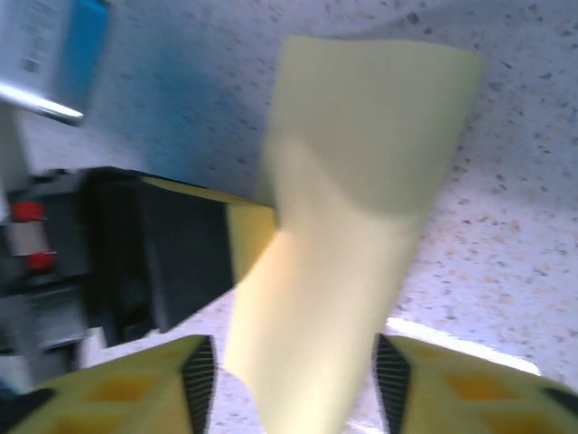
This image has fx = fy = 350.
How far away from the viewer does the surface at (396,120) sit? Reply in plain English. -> The surface at (396,120) appears at a camera distance of 0.144 m.
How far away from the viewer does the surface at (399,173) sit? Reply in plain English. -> The surface at (399,173) appears at a camera distance of 0.148 m.
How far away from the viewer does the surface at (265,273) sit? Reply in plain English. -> The surface at (265,273) appears at a camera distance of 0.190 m.
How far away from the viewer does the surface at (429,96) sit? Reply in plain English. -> The surface at (429,96) appears at a camera distance of 0.137 m.
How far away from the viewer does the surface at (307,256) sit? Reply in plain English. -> The surface at (307,256) appears at a camera distance of 0.176 m.
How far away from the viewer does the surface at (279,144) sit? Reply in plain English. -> The surface at (279,144) appears at a camera distance of 0.170 m.
